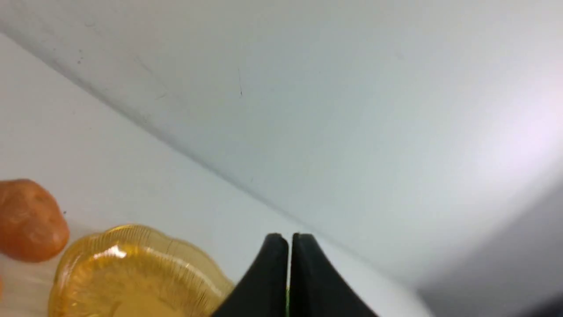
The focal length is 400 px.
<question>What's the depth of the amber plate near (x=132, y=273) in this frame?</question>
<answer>About 0.467 meters.</answer>
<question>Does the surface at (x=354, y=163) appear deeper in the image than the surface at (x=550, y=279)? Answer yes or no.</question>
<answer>No.</answer>
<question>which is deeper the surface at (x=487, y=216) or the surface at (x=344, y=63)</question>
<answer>The surface at (x=487, y=216).</answer>
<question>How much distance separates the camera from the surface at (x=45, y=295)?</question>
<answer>About 0.378 meters.</answer>
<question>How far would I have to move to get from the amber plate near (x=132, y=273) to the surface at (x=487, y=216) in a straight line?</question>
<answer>About 0.824 meters.</answer>
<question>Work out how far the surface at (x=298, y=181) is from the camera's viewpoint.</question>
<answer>About 0.849 meters.</answer>
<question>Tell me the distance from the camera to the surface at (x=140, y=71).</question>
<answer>About 0.674 meters.</answer>
